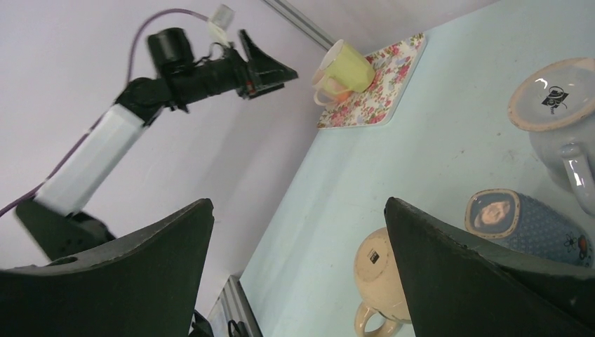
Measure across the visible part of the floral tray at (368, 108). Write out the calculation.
True size: about 23.9 cm
Edges: (348, 126), (419, 34)
Size in the image = sqrt((419 - 348)^2 + (126 - 34)^2) = 116 px
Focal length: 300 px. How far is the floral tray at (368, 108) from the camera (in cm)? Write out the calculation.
Distance from the camera = focal length * true size / size in the image = 300 * 23.9 / 116 = 61.8 cm
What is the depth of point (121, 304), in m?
0.073
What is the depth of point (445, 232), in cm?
9.7
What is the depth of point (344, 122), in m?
0.733
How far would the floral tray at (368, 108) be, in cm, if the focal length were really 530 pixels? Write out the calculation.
Distance from the camera = focal length * true size / size in the image = 530 * 23.9 / 116 = 109.2 cm
